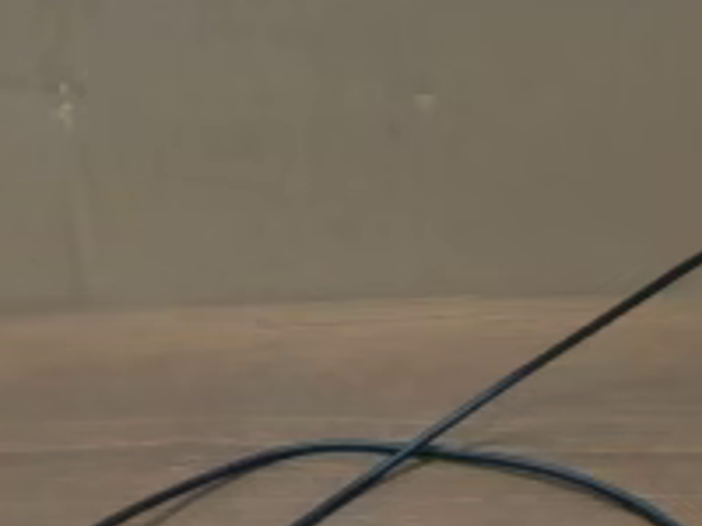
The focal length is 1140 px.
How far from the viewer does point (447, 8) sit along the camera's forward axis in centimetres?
59.0

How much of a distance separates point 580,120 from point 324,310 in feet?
0.565

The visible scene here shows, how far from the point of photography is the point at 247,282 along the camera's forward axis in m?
0.653

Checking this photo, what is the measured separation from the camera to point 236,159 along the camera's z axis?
62.8cm

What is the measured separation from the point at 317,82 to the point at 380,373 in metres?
0.160

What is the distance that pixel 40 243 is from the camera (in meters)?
0.653

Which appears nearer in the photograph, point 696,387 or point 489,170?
point 696,387

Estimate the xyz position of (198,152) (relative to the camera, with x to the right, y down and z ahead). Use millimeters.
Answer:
(-83, -60, 628)

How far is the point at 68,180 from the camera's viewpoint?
25.15 inches

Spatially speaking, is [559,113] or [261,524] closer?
[261,524]

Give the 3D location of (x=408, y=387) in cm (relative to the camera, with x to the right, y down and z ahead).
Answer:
(2.8, 6.0, 54.6)

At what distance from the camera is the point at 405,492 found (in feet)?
1.527

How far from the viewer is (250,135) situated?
62.2cm

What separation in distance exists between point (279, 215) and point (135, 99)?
0.099 metres

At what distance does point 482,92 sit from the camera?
1.980ft

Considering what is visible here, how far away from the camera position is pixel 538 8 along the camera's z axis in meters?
0.585

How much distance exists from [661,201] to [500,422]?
17.9 cm

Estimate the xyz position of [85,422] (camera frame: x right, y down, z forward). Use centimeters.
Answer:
(-12.5, 7.6, 53.6)

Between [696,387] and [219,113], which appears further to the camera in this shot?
[219,113]

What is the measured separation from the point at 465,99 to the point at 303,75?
0.283 feet

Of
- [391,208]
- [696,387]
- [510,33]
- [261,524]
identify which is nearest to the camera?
[261,524]

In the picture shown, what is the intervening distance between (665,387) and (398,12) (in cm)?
23.2

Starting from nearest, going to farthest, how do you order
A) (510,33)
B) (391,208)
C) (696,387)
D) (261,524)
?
(261,524)
(696,387)
(510,33)
(391,208)
